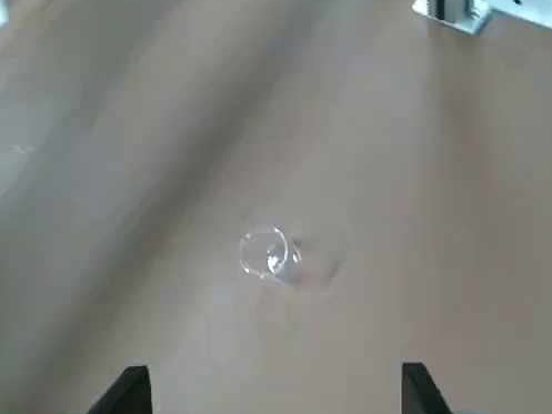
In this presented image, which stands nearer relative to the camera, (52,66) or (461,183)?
(461,183)

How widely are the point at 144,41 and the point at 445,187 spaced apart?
1.557 feet

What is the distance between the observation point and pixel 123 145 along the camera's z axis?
23.41 inches

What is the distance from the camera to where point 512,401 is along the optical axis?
35.3cm

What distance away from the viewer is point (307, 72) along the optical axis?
1.727ft

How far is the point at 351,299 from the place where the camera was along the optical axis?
1.402 ft

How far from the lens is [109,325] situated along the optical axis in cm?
51.9

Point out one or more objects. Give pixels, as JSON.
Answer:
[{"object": "small round clear glass beaker", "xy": [270, 254]}]

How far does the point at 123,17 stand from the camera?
0.673m

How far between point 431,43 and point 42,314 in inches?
22.70

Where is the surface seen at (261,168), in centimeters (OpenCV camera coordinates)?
(-1.6, -4.5, 50.9)

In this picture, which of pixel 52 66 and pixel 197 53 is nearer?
pixel 197 53

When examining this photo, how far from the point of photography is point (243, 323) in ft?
1.509

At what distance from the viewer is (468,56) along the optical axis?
1.509 ft

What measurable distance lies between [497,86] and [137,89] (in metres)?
0.464

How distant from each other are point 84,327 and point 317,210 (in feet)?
1.038

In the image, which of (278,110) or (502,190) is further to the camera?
(278,110)

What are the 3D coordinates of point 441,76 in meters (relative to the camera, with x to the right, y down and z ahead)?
(0.182, -0.144, 0.464)
